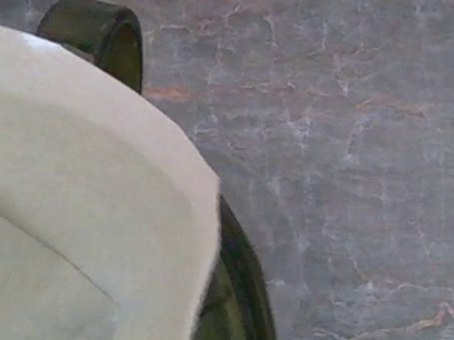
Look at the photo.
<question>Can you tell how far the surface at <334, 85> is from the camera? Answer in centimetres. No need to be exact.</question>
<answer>28cm from the camera.</answer>
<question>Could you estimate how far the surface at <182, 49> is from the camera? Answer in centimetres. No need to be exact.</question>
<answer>It's roughly 29cm from the lens.</answer>
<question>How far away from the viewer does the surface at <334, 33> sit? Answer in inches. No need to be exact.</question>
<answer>Around 11in.</answer>
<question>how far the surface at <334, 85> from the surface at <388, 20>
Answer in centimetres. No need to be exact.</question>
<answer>They're about 4cm apart.</answer>
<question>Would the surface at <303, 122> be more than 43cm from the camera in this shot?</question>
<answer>No.</answer>
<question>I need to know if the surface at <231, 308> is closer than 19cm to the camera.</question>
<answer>Yes.</answer>
